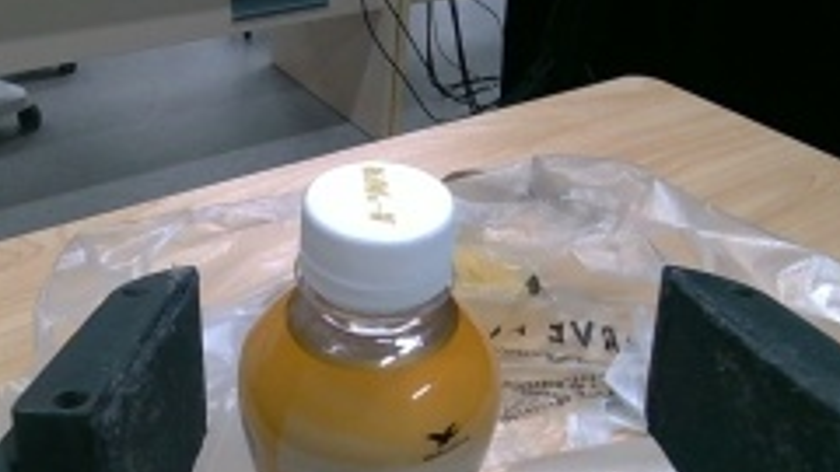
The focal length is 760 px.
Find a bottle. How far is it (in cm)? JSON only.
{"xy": [369, 375], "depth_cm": 14.9}
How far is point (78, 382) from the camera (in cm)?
7.3
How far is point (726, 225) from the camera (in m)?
0.31
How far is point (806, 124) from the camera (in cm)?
135.2
